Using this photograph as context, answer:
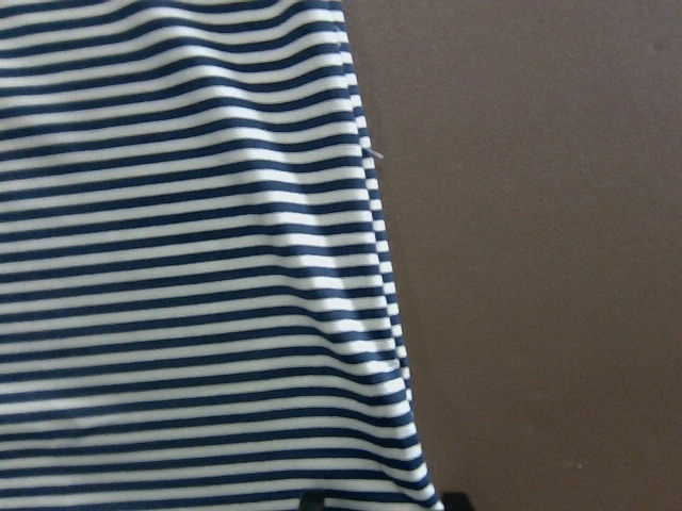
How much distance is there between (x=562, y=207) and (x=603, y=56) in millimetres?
47

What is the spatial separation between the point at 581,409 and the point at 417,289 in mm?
61

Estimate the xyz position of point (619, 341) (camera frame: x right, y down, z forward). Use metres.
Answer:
(0.083, 0.026, 0.148)

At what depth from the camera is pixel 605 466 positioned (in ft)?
0.487

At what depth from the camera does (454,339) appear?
5.89 inches

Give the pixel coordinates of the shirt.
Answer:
(181, 267)

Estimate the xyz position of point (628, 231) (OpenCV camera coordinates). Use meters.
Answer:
(0.086, -0.007, 0.148)

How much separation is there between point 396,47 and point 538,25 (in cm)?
4.3

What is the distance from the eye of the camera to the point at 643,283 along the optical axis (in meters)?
0.148

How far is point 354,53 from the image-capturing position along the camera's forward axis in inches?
5.90

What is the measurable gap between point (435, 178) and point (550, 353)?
64mm

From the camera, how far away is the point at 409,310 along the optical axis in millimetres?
150

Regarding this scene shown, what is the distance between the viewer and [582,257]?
0.487 feet

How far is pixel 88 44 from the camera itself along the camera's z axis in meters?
0.154

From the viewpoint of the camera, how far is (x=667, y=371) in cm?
14.8
